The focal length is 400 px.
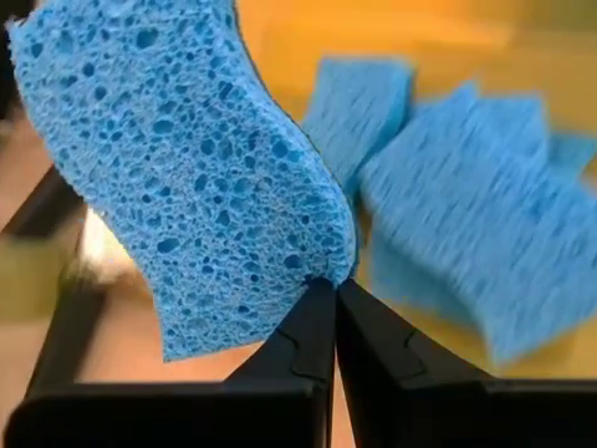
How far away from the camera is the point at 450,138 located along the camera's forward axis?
17.8 cm

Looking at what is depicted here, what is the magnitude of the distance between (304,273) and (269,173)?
0.091ft

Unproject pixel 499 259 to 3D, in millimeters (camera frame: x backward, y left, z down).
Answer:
(-163, -81, 14)

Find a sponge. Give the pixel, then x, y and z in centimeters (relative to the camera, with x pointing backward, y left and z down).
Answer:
(187, 187), at (-10.9, 3.0, -1.0)

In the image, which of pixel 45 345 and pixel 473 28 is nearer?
pixel 473 28

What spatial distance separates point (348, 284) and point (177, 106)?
0.208 ft

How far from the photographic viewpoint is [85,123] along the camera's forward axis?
11.0 centimetres

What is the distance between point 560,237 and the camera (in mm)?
154

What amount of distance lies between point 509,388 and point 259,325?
8.6 cm

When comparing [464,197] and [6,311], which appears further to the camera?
[6,311]

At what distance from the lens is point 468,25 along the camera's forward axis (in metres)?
0.227

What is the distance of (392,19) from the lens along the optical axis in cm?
24.8

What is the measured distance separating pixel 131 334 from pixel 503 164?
29.0 cm

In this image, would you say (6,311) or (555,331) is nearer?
(555,331)

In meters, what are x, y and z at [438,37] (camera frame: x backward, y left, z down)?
(-0.234, -0.082, -0.109)

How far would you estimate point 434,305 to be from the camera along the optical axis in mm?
190

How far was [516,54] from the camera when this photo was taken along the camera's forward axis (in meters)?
0.215

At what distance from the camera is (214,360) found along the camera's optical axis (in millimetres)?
282
